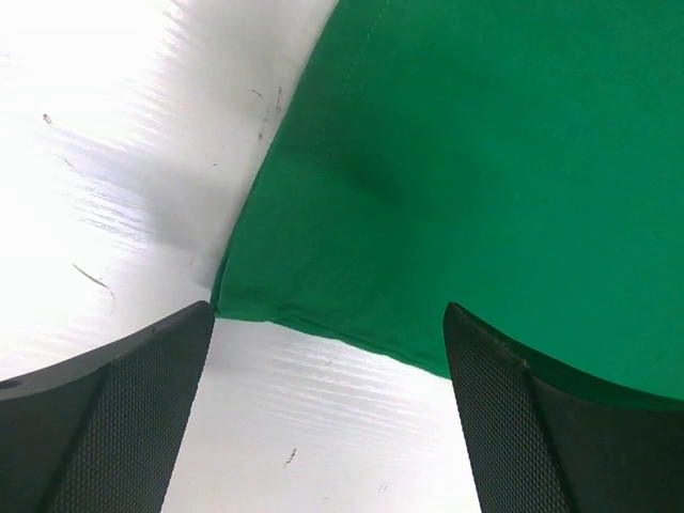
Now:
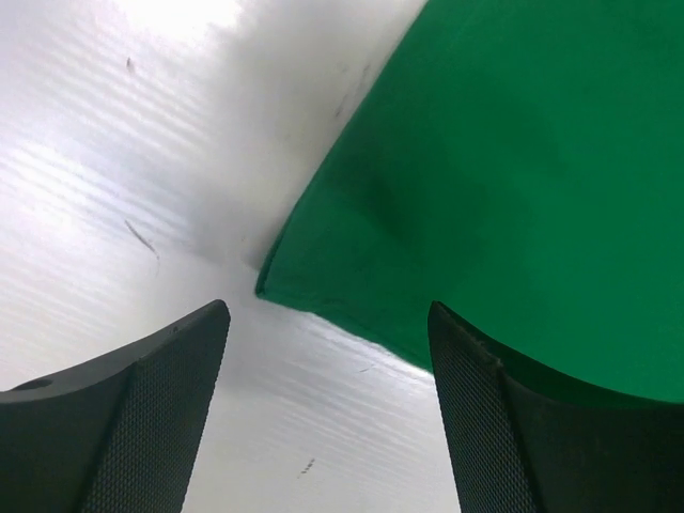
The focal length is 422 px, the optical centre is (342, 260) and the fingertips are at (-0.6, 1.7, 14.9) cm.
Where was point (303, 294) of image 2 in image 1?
[256, 306]
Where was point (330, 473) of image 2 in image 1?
[311, 458]
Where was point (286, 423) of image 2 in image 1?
[261, 420]
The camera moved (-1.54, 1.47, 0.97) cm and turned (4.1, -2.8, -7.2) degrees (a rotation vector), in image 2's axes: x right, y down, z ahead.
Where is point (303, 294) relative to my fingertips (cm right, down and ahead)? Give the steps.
Match in image 1: (256, 306)
Lens distortion: small
With the camera's turn undone = (256, 306) rotated by (-4.1, 2.8, 7.2) degrees = (270, 326)
Disparity in x = 270 − 303 = -33 px
Pixels from centre = 270 − 342 = -72 px
Depth = (focal length × move right − pixels from centre × move ahead) ÷ disparity = (422 × (-1.54) − (-72) × 0.97) ÷ (-33) = (-649.88 − (-69.84)) ÷ (-33) = -580.04 ÷ (-33) = 17.6 cm
Right of the camera = (x − centre x) × depth ÷ focal length = (303 − 342) × 17.6 ÷ 422 = -1.6 cm
Down from the camera = (y − centre y) × depth ÷ focal length = (294 − 260) × 17.6 ÷ 422 = 1.4 cm
From the fingertips = (right, down, depth) − fingertips = (-1.6, 1.4, 17.6) − (-0.6, 1.7, 14.9) = (-1.0, -0.3, 2.7) cm
Would the fingertips close on that exact spot? no
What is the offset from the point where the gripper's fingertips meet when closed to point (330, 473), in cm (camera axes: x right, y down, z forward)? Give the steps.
Match in image 1: (311, 458)
Lens distortion: small
With the camera's turn undone = (311, 458) rotated by (-4.1, 2.8, 7.2) degrees = (304, 491)
Disparity in x = 304 − 330 = -26 px
Pixels from centre = 304 − 342 = -38 px
Depth = (focal length × move right − pixels from centre × move ahead) ÷ disparity = (422 × (-1.54) − (-38) × 0.97) ÷ (-26) = (-649.88 − (-36.86)) ÷ (-26) = -613.02 ÷ (-26) = 23.6 cm
Right of the camera ≈ -0.6 cm
Down from the camera ≈ 12.1 cm
From the fingertips = (right, down, depth) − fingertips = (-0.6, 12.1, 23.6) − (-0.6, 1.7, 14.9) = (0.0, 10.4, 8.7) cm
Would the fingertips close on that exact spot? no
